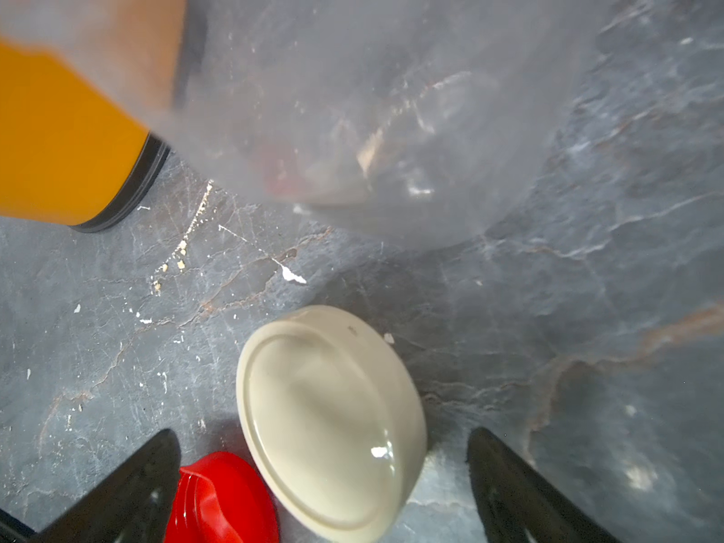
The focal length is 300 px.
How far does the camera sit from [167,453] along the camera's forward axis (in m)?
0.080

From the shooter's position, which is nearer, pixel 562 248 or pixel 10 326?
pixel 562 248

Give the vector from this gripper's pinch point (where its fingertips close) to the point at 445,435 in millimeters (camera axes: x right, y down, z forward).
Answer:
(42, 7, 24)

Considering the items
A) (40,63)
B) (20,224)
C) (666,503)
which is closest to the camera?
(666,503)

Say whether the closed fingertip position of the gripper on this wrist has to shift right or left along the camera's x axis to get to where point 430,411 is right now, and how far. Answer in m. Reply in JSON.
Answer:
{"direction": "right", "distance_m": 0.037}

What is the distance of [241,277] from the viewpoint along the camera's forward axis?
0.160 metres

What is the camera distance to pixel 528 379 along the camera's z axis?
11.0 centimetres

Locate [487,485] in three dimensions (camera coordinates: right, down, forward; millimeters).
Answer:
(35, 57, 91)

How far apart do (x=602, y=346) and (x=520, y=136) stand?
0.069m

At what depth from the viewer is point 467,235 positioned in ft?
0.388

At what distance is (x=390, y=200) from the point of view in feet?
0.424

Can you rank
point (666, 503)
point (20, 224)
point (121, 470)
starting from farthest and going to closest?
1. point (20, 224)
2. point (666, 503)
3. point (121, 470)

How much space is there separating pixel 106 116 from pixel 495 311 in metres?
0.216

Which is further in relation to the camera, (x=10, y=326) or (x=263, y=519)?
(x=10, y=326)

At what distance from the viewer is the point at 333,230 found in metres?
0.139

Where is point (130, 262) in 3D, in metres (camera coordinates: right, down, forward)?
(-0.168, -0.006, 0.200)

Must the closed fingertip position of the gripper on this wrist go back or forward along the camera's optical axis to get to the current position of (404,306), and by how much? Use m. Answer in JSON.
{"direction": "forward", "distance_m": 0.032}

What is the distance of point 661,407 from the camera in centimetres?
9.9

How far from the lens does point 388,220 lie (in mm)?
129

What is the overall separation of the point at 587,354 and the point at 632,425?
21mm

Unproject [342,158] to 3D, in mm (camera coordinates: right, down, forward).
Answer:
(-10, -48, 138)

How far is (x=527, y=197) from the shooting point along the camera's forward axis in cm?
11.1

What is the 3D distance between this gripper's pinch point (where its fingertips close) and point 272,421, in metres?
0.037

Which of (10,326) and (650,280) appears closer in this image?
(650,280)

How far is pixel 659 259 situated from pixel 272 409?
0.136 metres

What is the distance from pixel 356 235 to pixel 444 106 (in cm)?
5.8

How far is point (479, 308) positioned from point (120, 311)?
0.237 m
